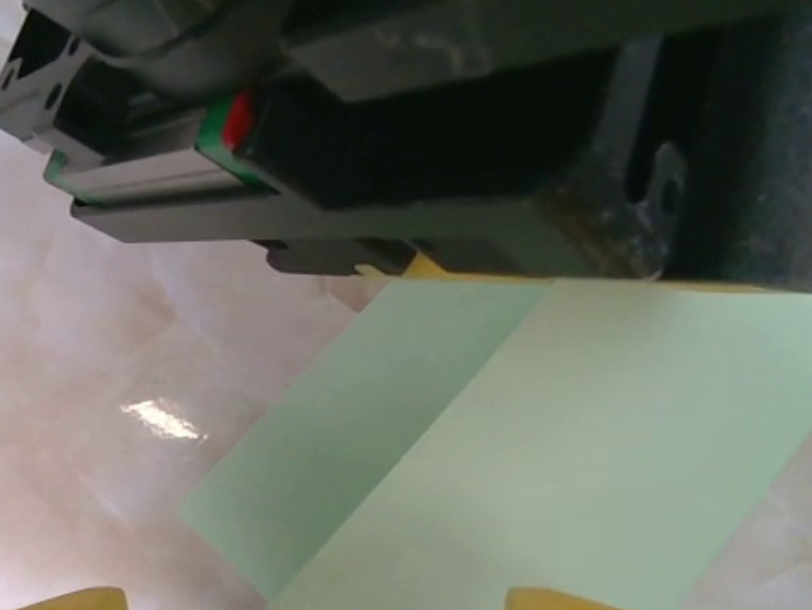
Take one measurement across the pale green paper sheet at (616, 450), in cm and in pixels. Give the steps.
Physical size ≈ 6.8 cm
Edge pixels: (501, 348), (723, 545)
Apparent size = √((723 - 501)² + (545 - 348)²) = 297 px
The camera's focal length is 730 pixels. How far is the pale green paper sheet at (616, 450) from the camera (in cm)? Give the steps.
Depth = focal length × physical size / apparent size = 730 × 6.8 / 297 = 16.7 cm
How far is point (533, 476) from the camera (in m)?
0.161
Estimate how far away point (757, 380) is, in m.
0.170
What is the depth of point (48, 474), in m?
0.149
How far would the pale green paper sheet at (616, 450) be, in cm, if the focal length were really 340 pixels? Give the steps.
Depth = focal length × physical size / apparent size = 340 × 6.8 / 297 = 7.8 cm
